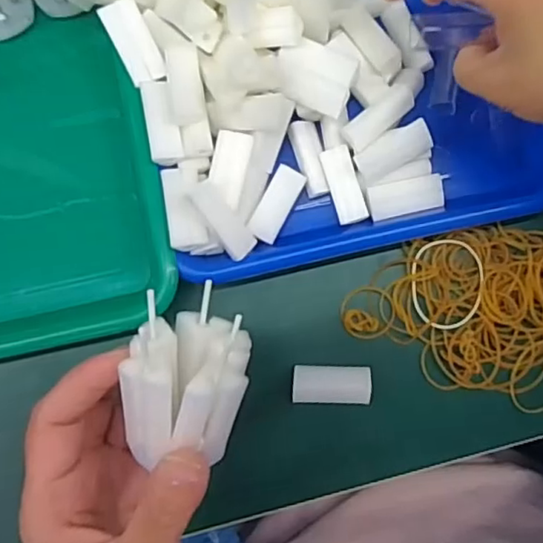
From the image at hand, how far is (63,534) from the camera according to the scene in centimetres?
25.6

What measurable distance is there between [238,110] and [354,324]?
141 mm

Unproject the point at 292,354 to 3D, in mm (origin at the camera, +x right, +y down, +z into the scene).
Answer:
(16, 51, 377)

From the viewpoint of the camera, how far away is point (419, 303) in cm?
35.1

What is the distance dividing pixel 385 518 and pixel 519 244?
0.19 metres

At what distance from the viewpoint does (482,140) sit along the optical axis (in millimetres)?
348

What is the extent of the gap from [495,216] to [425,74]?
3.87 inches

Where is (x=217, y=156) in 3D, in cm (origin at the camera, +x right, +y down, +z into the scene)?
(-2.8, -6.6, 33.8)

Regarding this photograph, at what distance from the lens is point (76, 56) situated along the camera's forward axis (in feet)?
1.22

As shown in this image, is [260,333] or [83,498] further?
[260,333]

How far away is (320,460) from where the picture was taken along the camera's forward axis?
36.7 centimetres

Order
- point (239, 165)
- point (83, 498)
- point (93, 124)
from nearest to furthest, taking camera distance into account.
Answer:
point (83, 498) → point (239, 165) → point (93, 124)

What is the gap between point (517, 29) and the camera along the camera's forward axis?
251 millimetres

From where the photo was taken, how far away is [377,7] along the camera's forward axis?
1.162 feet

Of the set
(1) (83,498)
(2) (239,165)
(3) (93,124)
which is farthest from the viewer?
(3) (93,124)

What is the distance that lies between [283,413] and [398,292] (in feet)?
0.34

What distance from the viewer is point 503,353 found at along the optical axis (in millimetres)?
346

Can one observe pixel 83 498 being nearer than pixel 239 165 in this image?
Yes

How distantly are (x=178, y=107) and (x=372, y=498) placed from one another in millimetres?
280

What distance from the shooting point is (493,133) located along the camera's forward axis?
34.5cm

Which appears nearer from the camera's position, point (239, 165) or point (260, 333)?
point (239, 165)

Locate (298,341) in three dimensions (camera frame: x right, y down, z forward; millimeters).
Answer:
(20, 43, 378)

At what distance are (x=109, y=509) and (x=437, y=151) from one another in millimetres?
261
